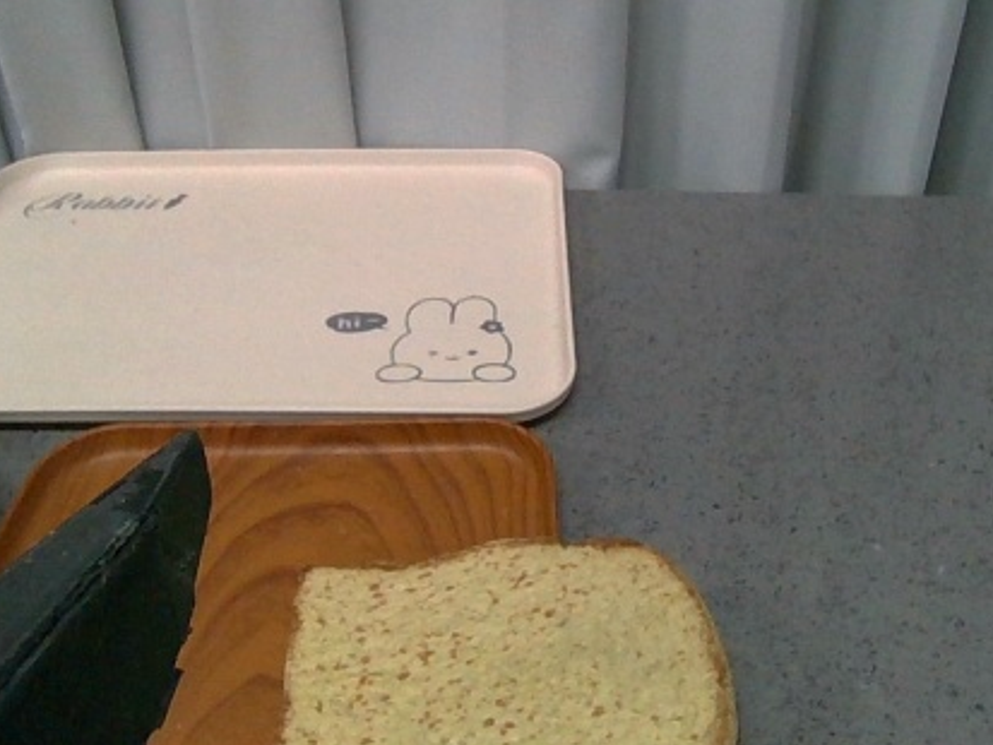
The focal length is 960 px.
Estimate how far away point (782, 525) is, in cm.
39.2
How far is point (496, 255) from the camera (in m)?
0.563
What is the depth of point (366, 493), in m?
0.406
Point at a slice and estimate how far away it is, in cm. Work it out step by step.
Position in the image: (508, 671)
Edge pixels: (287, 672), (727, 672)
Span in pixels = 727 − 287 = 440 px
Real span ≈ 14.1 cm
Distance = focal length × real span ÷ span in pixels = 960 × 14.1 ÷ 440 = 30.8 cm
